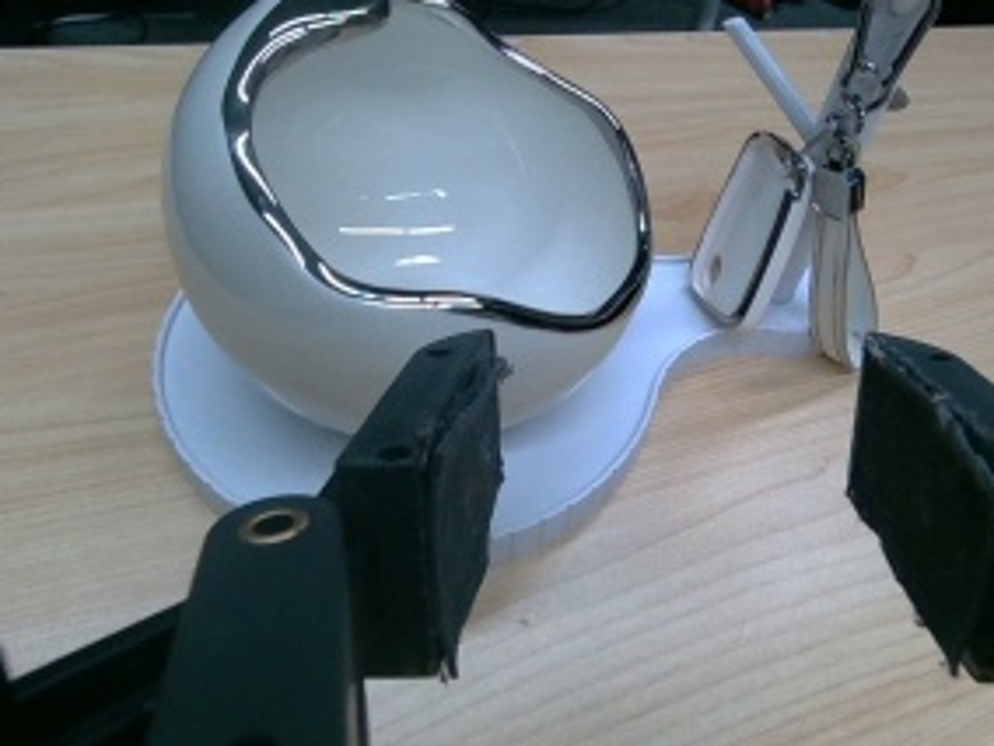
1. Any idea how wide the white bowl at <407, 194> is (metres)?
It measures about 0.119 metres.
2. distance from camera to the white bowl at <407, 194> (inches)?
10.0 inches.
